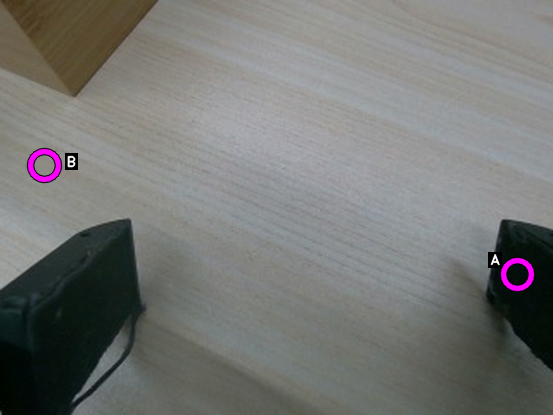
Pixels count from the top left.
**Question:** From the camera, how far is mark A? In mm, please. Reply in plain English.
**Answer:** That's 76 millimeters.

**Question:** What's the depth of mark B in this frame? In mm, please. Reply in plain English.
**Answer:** Close to 113 millimeters.

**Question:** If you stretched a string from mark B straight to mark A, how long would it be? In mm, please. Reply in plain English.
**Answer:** They're about 128 millimeters apart.

